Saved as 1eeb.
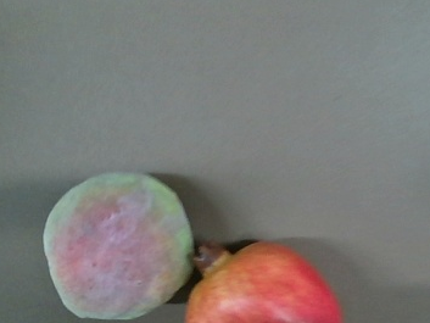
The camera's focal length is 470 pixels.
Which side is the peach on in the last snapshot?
left
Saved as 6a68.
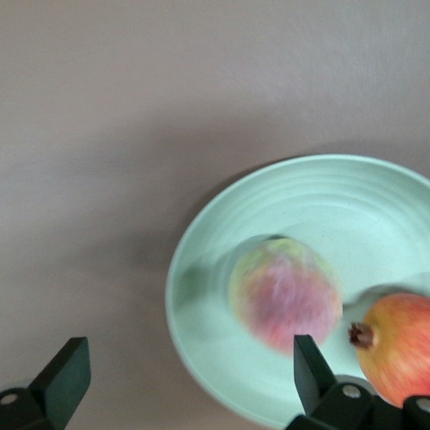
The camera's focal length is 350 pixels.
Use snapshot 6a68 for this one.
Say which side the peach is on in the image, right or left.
right
